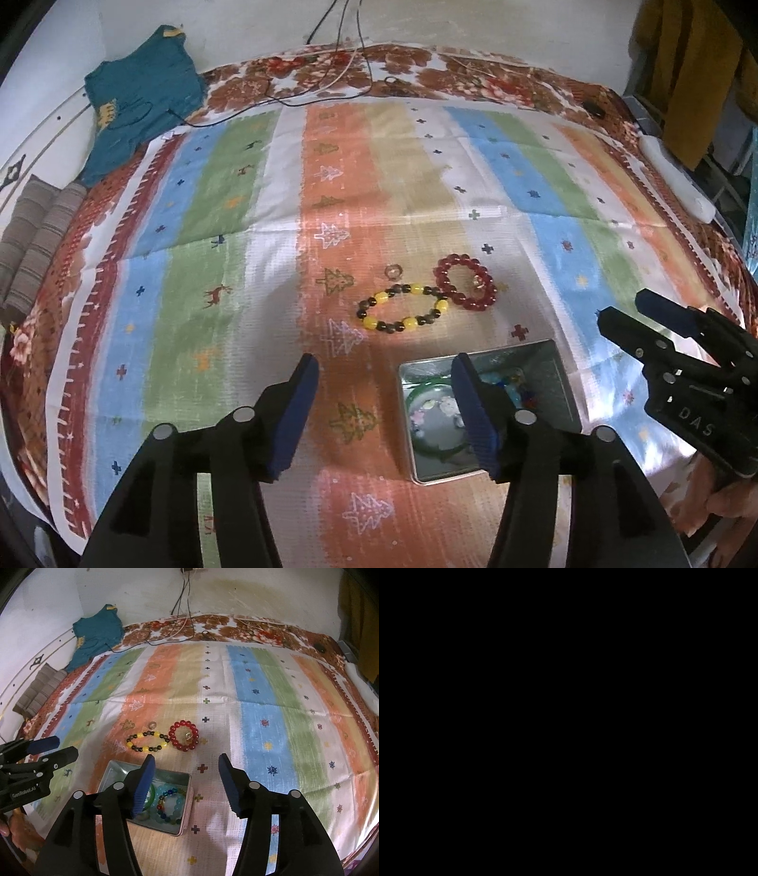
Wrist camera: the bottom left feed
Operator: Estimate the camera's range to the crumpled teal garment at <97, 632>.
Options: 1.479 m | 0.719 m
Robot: 0.719 m
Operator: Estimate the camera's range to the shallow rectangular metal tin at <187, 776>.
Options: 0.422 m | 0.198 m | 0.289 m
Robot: 0.198 m
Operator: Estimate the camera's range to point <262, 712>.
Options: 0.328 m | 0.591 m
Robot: 0.328 m
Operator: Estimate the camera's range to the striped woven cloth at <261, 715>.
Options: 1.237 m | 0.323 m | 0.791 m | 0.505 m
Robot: 0.323 m
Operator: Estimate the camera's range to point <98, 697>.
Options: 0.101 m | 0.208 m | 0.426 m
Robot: 0.426 m
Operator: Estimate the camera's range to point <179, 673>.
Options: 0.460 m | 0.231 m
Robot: 0.460 m
